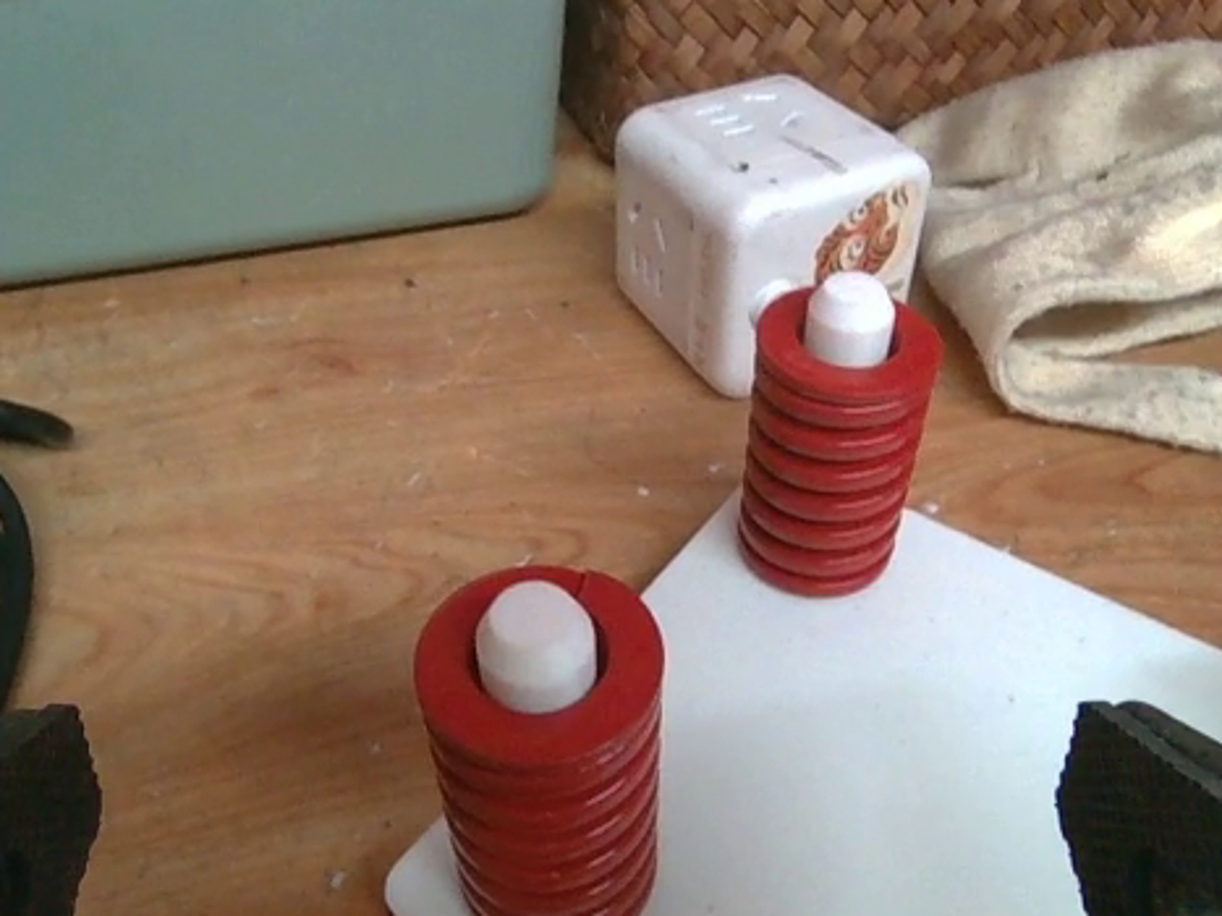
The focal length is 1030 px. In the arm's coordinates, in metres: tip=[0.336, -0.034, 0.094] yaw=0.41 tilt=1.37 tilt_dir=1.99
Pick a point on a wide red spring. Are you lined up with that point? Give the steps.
Wide red spring: pixel (542, 791)
Where the gripper would land if lowered straight down: below the image
Error right in the image: about -0.004 m
Error up in the image: about 0.009 m
Image right, in the arm's axes = (cos(yaw), sin(yaw)) = (cos(0.41), sin(0.41)) = (0.917, 0.399)
Image up, in the arm's axes = (-sin(yaw), cos(yaw)) = (-0.399, 0.917)
Move = error right * image right + error up * image up = -0.004 * (0.917, 0.399) + 0.009 * (-0.399, 0.917) = (-0.007, 0.007) m
Target = tip + move = (0.336, -0.034) + (-0.007, 0.007) = (0.329, -0.027) m
Distance to move = sqrt((-0.007)^2 + 0.007^2) = 0.010 m
Lined up (within 0.02 m)? 0.010 < 0.02, so yes
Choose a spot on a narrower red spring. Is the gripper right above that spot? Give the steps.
Narrower red spring: pixel (843, 443)
Where the gripper would land if lowered straight down: below the image
Error right in the image: about 0.043 m
Error up in the image: about 0.072 m
Image right, in the arm's axes = (cos(yaw), sin(yaw)) = (cos(0.41), sin(0.41)) = (0.917, 0.399)
Image up, in the arm's axes = (-sin(yaw), cos(yaw)) = (-0.399, 0.917)
Move = error right * image right + error up * image up = 0.043 * (0.917, 0.399) + 0.072 * (-0.399, 0.917) = (0.011, 0.083) m
Target = tip + move = (0.336, -0.034) + (0.011, 0.083) = (0.347, 0.049) m
Distance to move = sqrt(0.011^2 + 0.083^2) = 0.084 m
Lined up (within 0.02 m)? 0.084 >= 0.02, so no
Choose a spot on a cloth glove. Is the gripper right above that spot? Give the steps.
Cloth glove: pixel (1139, 229)
Where the gripper would land if lowered straight down: below the image
Error right in the image: about 0.126 m
Error up in the image: about 0.149 m
Image right, in the arm's axes = (cos(yaw), sin(yaw)) = (cos(0.41), sin(0.41)) = (0.917, 0.399)
Image up, in the arm's axes = (-sin(yaw), cos(yaw)) = (-0.399, 0.917)
Move = error right * image right + error up * image up = 0.126 * (0.917, 0.399) + 0.149 * (-0.399, 0.917) = (0.056, 0.187) m
Target = tip + move = (0.336, -0.034) + (0.056, 0.187) = (0.392, 0.153) m
Distance to move = sqrt(0.056^2 + 0.187^2) = 0.195 m
Lined up (within 0.02 m)? 0.195 >= 0.02, so no
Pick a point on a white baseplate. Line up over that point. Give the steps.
White baseplate: pixel (943, 807)
Where the gripper would land if lowered straight down: below the image
Error right in the image: about 0.055 m
Error up in the image: about 0.033 m
Image right, in the arm's axes = (cos(yaw), sin(yaw)) = (cos(0.41), sin(0.41)) = (0.917, 0.399)
Image up, in the arm's axes = (-sin(yaw), cos(yaw)) = (-0.399, 0.917)
Move = error right * image right + error up * image up = 0.055 * (0.917, 0.399) + 0.033 * (-0.399, 0.917) = (0.037, 0.052) m
Target = tip + move = (0.336, -0.034) + (0.037, 0.052) = (0.373, 0.018) m
Distance to move = sqrt(0.037^2 + 0.052^2) = 0.064 m
Lined up to begin with (within 0.02 m)? 0.064 >= 0.02, so no
